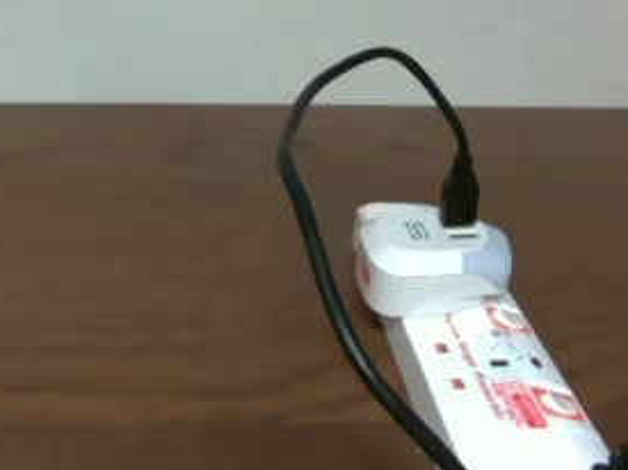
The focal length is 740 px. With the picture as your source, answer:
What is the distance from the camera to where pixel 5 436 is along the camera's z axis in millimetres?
298

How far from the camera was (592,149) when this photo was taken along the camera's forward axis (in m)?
0.59

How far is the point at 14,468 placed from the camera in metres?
0.28

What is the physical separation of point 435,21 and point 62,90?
1.014 feet

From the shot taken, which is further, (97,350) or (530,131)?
(530,131)

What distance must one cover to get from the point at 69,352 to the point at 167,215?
13.4 centimetres

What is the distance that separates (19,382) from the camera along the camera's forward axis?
12.80 inches

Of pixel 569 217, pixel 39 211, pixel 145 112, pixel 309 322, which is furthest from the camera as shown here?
pixel 145 112

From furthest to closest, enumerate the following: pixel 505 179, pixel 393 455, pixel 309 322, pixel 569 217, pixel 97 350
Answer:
pixel 505 179 → pixel 569 217 → pixel 309 322 → pixel 97 350 → pixel 393 455

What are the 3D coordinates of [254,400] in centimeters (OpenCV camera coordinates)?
(-2.7, 7.3, 33.0)

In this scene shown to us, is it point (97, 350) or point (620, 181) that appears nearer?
point (97, 350)

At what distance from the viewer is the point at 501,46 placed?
2.081 feet

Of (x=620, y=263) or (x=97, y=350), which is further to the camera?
(x=620, y=263)

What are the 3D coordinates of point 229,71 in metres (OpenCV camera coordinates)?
(-0.071, -0.135, 0.606)

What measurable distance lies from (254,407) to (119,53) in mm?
361

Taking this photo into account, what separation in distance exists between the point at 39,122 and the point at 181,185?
15.3 cm

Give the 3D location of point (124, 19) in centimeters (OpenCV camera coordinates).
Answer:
(-14.9, -17.0, 56.7)

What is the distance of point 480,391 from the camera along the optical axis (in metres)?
0.31

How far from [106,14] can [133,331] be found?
1.007ft

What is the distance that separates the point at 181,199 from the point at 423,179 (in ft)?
0.56

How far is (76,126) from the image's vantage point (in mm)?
554

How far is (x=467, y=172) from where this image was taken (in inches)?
14.13

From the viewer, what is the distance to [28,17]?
1.809 ft
